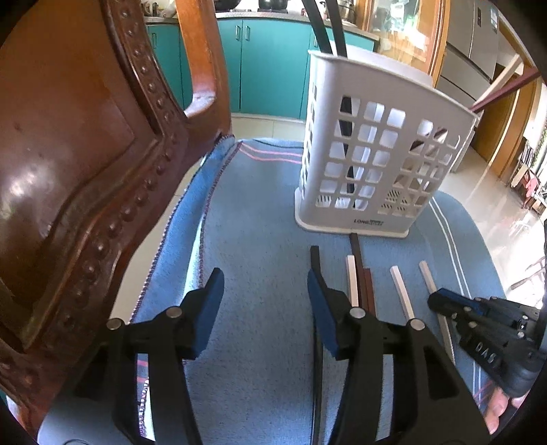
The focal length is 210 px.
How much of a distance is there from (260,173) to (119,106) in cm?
18.8

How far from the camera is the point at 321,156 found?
0.15m

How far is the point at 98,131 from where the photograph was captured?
0.238 feet

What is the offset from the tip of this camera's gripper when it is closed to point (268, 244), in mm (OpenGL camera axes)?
(2, 11, -62)

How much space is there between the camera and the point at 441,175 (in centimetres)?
14.4

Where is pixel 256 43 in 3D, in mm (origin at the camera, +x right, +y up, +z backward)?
(-58, 1056, -930)

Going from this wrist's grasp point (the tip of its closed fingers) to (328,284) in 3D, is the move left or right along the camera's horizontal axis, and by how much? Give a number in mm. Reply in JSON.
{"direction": "right", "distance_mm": 54}

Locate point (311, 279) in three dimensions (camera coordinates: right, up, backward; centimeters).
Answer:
(2.5, -3.3, -10.9)

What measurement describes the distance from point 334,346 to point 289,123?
1.48 meters

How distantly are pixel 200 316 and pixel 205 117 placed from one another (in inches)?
6.97

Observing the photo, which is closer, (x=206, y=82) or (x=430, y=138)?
(x=430, y=138)

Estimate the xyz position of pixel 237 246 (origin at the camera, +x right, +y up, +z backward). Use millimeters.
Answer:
(-26, -25, -186)

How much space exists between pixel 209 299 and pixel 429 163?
0.648 feet

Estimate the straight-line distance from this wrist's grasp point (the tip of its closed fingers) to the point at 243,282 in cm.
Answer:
4.3

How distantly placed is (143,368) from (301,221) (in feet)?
0.65

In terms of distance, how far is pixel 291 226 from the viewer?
210 mm

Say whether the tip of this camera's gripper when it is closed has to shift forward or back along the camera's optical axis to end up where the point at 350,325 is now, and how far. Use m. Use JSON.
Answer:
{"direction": "back", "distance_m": 0.061}

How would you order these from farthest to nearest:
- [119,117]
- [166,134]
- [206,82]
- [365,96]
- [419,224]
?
[419,224]
[206,82]
[166,134]
[365,96]
[119,117]

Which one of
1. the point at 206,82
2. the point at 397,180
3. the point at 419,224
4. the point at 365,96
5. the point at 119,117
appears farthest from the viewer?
the point at 419,224

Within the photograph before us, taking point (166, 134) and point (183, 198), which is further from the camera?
point (183, 198)

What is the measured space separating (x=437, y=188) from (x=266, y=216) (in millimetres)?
183

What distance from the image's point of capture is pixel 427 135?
119 millimetres

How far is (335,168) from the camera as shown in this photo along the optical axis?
160 mm

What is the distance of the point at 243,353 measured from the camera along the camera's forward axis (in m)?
0.13

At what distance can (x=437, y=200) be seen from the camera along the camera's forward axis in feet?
0.86

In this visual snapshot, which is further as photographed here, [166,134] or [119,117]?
[166,134]

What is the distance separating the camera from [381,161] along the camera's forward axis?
0.15m
